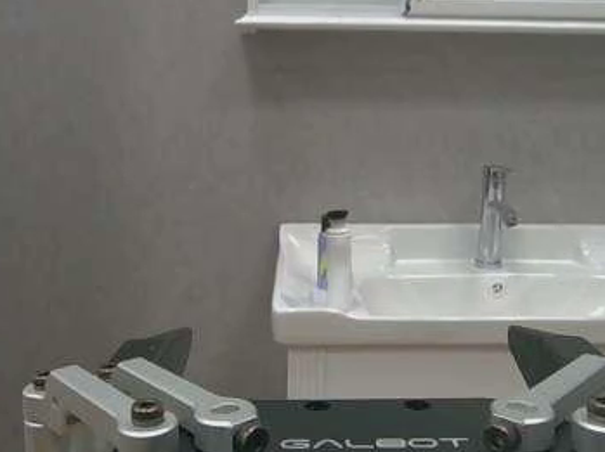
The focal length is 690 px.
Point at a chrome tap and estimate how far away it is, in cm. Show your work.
Position in the image: (496, 213)
Edge pixels: (494, 267), (503, 166)
Size in the image = sqrt((503 - 494)^2 + (267 - 166)^2) = 101 px
Actual size ≈ 19.0 cm
Distance from the camera = focal length * actual size / size in the image = 690 * 19.0 / 101 = 129.8 cm
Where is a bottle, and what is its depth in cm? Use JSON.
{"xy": [335, 239], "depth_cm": 98.1}
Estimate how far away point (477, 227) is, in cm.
132.0
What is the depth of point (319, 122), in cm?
130.9
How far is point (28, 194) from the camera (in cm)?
131.4
